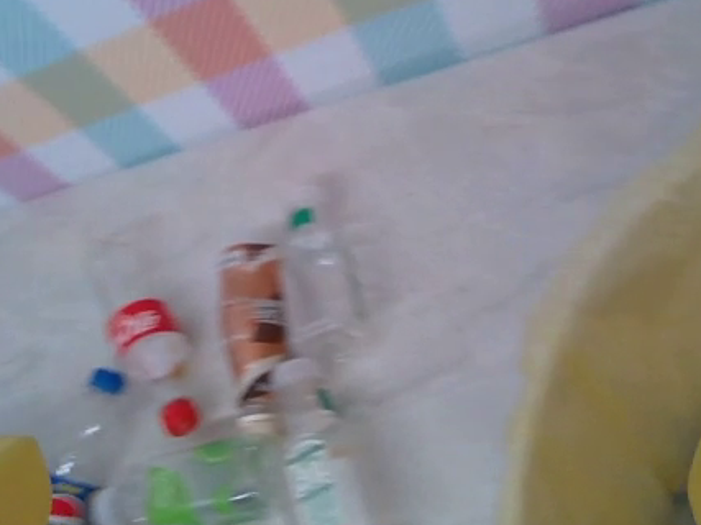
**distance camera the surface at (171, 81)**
680 millimetres

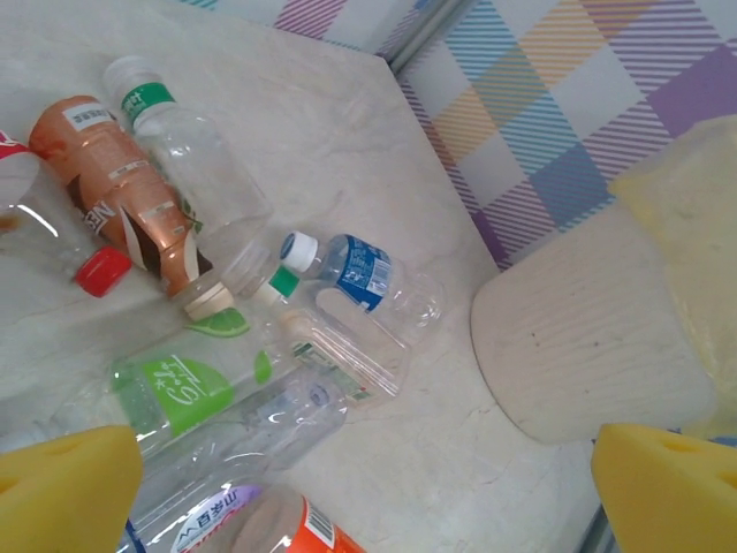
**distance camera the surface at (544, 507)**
480 millimetres

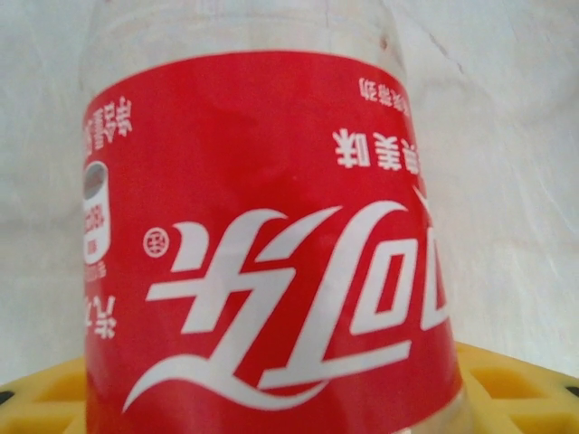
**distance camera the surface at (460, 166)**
123 millimetres

